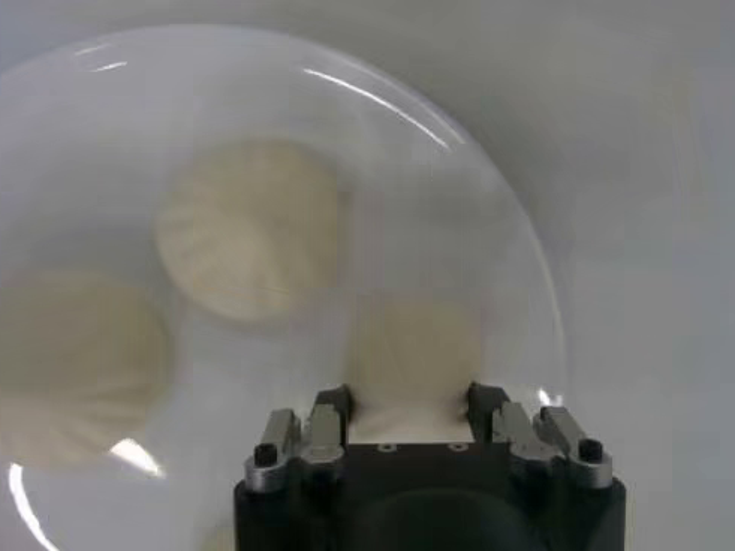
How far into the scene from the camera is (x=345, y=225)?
0.240 meters

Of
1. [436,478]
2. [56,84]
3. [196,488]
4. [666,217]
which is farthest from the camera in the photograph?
[666,217]

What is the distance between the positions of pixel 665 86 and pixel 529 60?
8.6 cm

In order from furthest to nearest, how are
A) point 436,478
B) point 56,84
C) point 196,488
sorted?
point 196,488, point 56,84, point 436,478

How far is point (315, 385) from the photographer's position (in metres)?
0.242

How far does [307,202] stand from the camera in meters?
0.234

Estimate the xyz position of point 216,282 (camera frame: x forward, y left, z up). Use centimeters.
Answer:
(22.9, 6.9, -0.3)

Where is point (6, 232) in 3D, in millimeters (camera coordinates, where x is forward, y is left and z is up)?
(212, 151, 18)

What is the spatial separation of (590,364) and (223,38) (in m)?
0.246

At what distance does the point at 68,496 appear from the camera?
0.728 feet

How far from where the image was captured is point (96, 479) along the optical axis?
22.4 cm

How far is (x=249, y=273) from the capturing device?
230mm

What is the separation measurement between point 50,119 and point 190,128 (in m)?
0.054

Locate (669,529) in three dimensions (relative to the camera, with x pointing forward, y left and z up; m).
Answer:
(0.279, -0.179, -0.150)

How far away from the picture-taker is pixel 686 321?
280 millimetres

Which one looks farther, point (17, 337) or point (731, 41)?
point (731, 41)

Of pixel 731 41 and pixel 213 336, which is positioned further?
pixel 731 41

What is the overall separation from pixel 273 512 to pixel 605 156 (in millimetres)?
248

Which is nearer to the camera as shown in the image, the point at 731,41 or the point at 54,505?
the point at 54,505

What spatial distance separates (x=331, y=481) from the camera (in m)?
0.146

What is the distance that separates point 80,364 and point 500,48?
0.836 ft

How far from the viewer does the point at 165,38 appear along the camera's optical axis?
210 mm

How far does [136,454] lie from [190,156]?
0.452 ft
